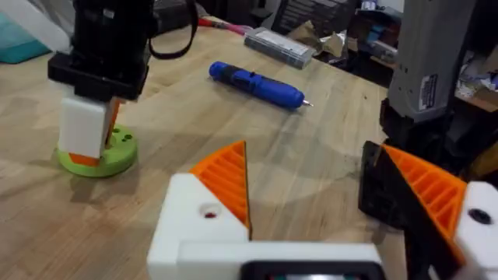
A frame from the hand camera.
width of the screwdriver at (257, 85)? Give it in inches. approx. 1.8 in
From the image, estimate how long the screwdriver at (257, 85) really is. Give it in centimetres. approx. 22.8 cm
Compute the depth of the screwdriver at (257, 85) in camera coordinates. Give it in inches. approx. 22.6 in
